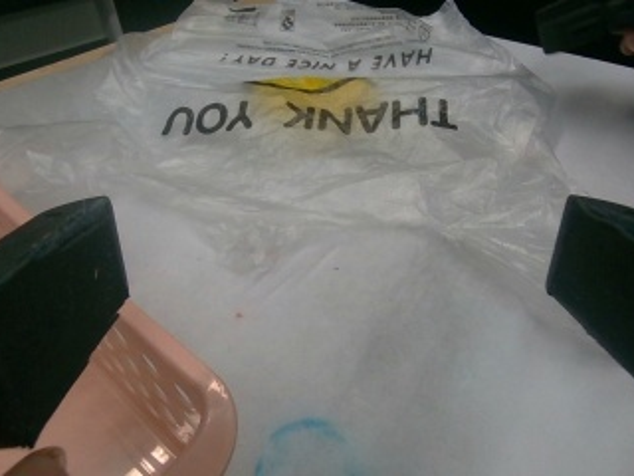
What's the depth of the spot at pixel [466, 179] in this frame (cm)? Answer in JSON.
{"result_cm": 30.2}

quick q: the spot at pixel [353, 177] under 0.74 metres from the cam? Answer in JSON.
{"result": true}

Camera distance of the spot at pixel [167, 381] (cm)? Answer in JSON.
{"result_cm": 12.2}

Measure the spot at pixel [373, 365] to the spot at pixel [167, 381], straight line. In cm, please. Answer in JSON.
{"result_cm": 10.7}

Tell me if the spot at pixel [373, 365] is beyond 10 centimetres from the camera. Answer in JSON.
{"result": true}

